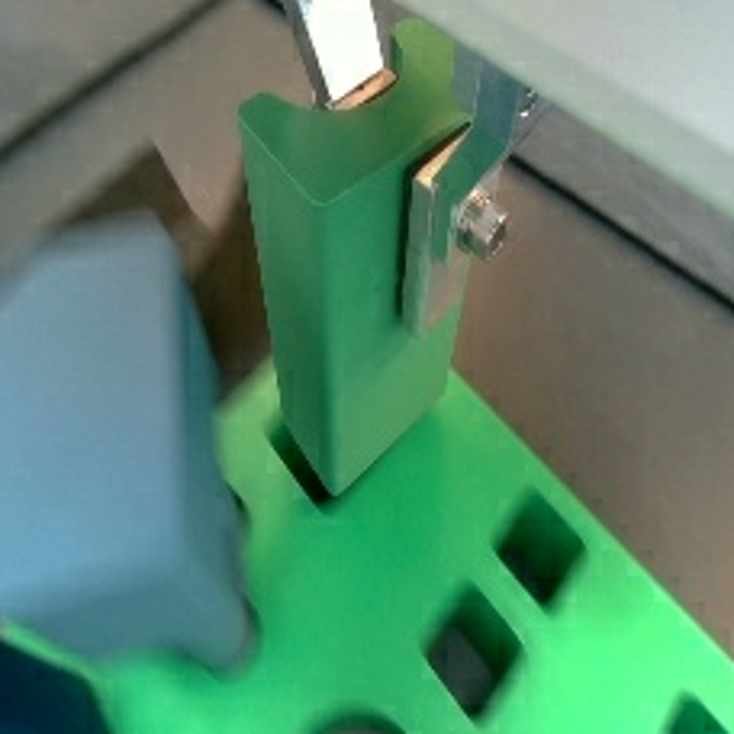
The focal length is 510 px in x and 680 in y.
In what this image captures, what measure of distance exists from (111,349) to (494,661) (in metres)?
0.172

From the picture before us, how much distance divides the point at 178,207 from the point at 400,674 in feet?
0.827

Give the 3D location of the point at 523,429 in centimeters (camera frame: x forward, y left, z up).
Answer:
(26.4, -8.2, -2.5)

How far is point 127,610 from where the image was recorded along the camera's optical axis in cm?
9.5

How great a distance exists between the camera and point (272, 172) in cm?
12.4

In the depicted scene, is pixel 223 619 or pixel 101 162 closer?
pixel 223 619

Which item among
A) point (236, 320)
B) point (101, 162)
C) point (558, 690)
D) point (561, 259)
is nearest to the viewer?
point (558, 690)

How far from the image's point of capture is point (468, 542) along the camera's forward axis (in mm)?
189

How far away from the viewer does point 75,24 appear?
1.243 ft

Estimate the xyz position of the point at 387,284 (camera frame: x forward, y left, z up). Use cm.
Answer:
(14.9, -0.6, 1.8)

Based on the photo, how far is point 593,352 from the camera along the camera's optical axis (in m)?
0.284

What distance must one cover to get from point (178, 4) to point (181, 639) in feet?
1.396

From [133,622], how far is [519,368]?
22.6 cm

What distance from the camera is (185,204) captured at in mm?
322

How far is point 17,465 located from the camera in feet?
0.303

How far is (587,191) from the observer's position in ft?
1.065

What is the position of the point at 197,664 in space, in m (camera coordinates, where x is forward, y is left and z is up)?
(0.171, 0.058, -0.077)

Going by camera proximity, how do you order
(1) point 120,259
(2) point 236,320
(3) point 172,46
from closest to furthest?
(1) point 120,259 < (2) point 236,320 < (3) point 172,46

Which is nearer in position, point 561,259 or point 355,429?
point 355,429

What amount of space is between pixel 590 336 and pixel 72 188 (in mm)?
347

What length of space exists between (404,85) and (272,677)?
0.483 feet

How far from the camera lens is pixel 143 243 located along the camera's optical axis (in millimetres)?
116
